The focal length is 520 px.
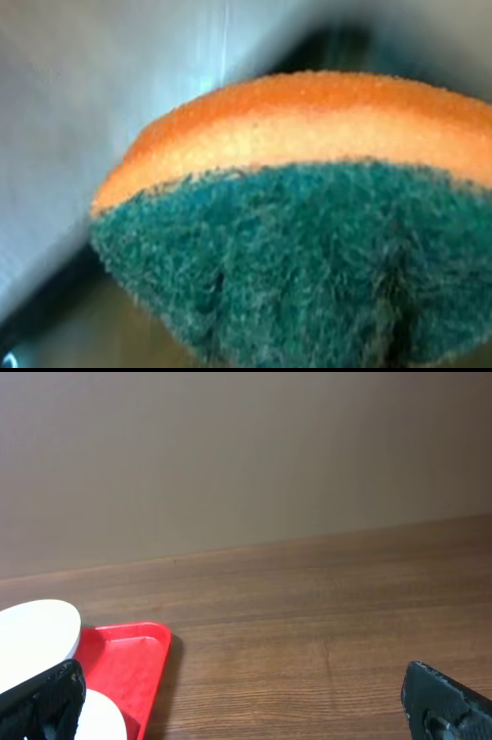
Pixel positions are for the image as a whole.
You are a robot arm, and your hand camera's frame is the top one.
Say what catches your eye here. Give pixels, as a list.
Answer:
- green-and-orange sponge (321, 234)

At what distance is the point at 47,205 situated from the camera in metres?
0.296

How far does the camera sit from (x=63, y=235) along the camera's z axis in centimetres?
29.1

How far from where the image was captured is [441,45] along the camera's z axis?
28.8 centimetres

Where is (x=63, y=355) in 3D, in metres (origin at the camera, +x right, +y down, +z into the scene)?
(-0.087, 0.084, 0.278)

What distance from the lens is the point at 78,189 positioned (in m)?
0.296

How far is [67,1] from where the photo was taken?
1.050ft

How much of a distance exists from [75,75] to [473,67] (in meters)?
0.228

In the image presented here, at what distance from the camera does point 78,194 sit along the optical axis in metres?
0.295

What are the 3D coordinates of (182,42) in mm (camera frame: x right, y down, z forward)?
(-36, -83, 307)

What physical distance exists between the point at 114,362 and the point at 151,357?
0.059 feet

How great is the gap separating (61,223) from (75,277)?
3.0 cm

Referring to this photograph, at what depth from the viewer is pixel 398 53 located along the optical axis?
290 millimetres

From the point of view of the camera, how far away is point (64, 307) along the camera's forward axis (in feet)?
0.926

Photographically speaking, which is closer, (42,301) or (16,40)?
(42,301)

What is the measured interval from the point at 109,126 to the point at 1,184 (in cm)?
6.3
